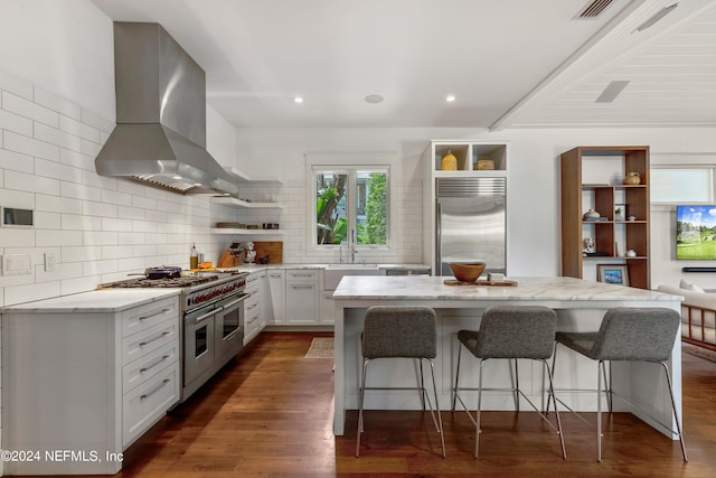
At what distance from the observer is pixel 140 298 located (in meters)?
2.06

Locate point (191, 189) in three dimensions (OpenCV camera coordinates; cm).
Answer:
(-175, -52, 357)

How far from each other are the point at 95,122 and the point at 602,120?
19.0ft

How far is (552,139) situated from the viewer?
5.00 m

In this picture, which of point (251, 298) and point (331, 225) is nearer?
point (251, 298)

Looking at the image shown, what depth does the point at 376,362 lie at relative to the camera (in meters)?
2.52

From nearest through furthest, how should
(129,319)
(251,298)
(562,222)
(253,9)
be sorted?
1. (129,319)
2. (253,9)
3. (251,298)
4. (562,222)

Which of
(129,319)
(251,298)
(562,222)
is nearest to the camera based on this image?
(129,319)

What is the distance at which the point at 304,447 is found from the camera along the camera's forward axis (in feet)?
6.97

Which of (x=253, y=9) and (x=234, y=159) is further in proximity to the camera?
(x=234, y=159)

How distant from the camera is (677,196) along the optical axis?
15.9 ft

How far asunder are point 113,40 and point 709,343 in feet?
18.2

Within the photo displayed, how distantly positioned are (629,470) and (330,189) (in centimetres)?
447

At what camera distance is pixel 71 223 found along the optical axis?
2215mm

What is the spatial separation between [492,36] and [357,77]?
52.9 inches

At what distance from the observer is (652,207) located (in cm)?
485

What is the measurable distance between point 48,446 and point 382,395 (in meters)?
1.99

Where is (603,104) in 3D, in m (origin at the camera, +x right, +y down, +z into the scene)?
(3.04, -1.66, 4.19)

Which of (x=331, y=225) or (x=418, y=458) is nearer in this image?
(x=418, y=458)

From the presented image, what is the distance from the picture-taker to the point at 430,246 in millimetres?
4688

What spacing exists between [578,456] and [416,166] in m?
4.01

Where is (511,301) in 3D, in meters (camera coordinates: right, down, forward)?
(0.98, 0.40, 2.17)

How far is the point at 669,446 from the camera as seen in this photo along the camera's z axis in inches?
83.6
